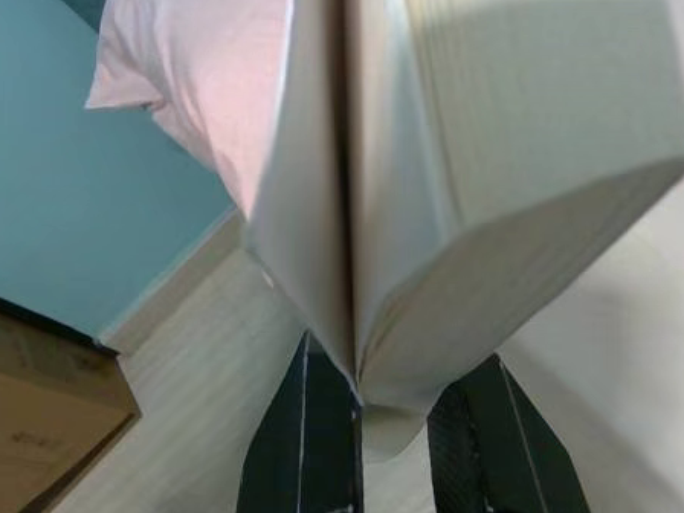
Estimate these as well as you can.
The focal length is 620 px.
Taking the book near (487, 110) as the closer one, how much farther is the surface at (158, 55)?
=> 0.487 meters
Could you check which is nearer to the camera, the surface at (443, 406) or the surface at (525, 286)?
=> the surface at (525, 286)
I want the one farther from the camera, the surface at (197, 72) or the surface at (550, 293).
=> the surface at (197, 72)
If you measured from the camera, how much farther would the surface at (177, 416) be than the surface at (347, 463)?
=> 0.961 meters
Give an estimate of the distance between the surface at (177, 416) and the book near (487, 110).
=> 1.058 meters
